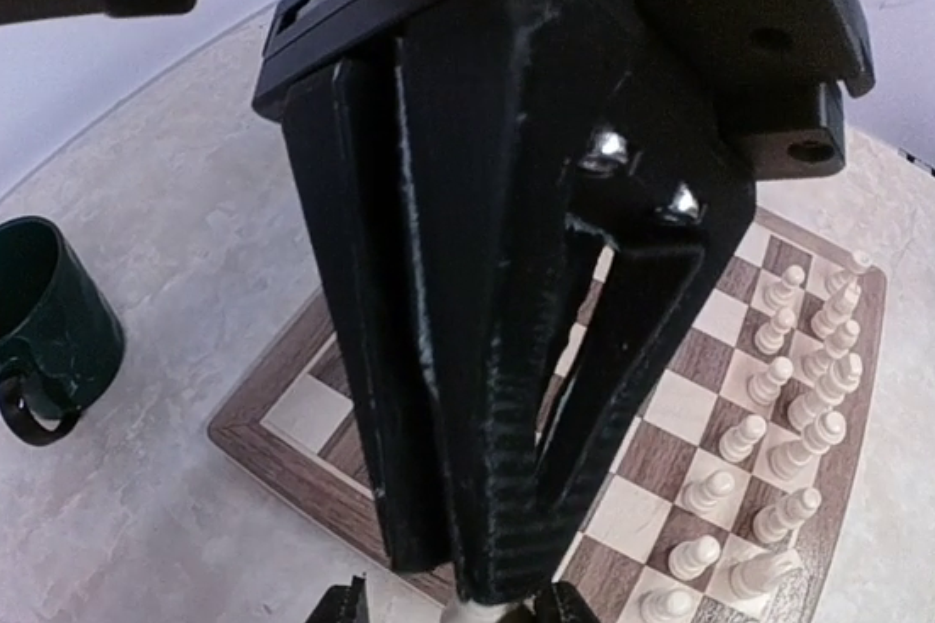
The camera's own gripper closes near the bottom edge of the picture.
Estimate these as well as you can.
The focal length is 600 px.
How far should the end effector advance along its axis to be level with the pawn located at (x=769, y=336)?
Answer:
0.178 m
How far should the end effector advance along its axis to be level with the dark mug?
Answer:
0.152 m
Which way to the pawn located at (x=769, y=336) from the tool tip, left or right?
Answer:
right
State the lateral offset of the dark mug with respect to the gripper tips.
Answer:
left 0.195 m
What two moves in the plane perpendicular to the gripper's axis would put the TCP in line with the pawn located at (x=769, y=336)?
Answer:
right 0.167 m / down 0.046 m
